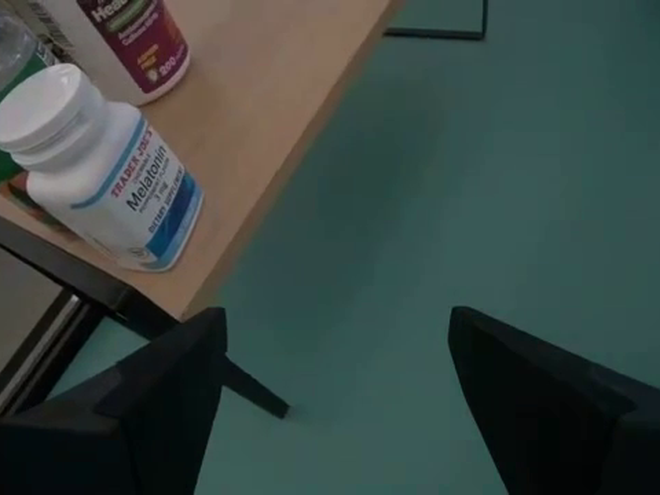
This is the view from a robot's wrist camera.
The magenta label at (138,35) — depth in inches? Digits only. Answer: 9.7
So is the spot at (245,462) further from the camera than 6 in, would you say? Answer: Yes
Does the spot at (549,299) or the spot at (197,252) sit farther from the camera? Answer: spot at (549,299)
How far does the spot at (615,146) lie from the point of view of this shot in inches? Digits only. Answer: 13.4
